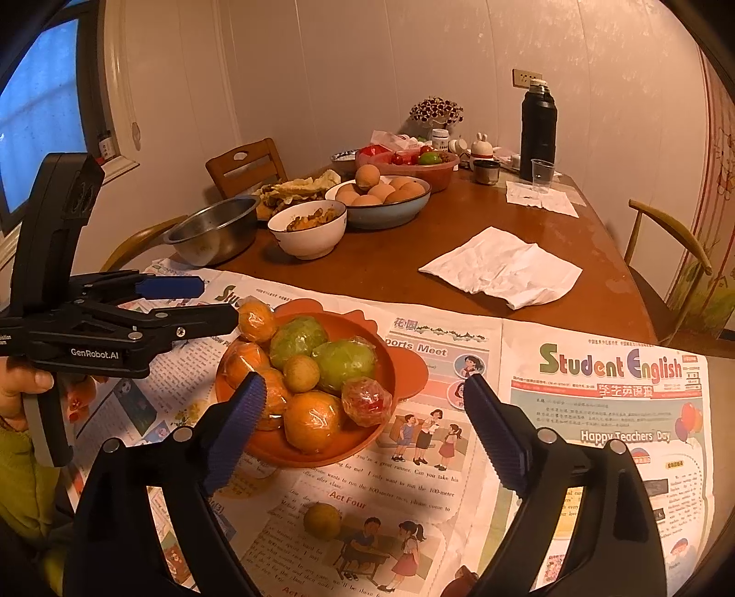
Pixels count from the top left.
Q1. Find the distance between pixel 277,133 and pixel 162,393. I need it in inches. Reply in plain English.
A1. In the real scene, pixel 277,133 and pixel 162,393 are separated by 52.4 inches, point to point.

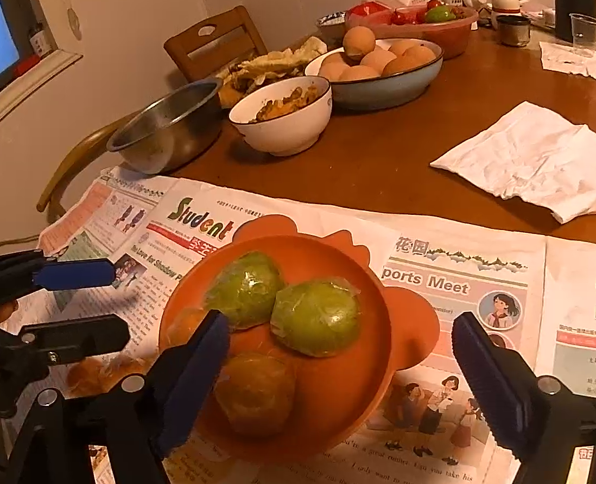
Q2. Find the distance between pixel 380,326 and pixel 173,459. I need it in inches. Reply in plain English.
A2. In the real scene, pixel 380,326 and pixel 173,459 are separated by 6.0 inches, point to point.

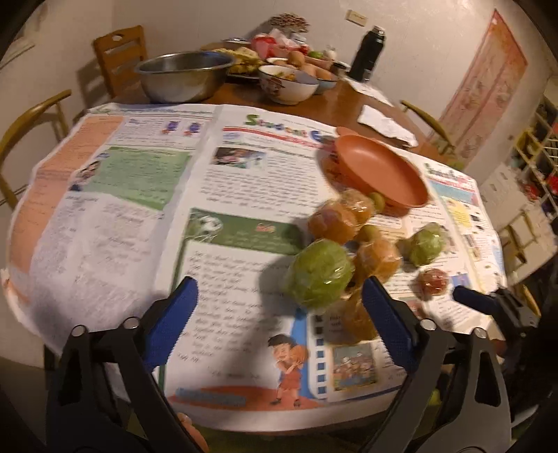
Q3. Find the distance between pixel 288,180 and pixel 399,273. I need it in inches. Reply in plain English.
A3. In the real scene, pixel 288,180 and pixel 399,273 are separated by 6.1 inches, point to point.

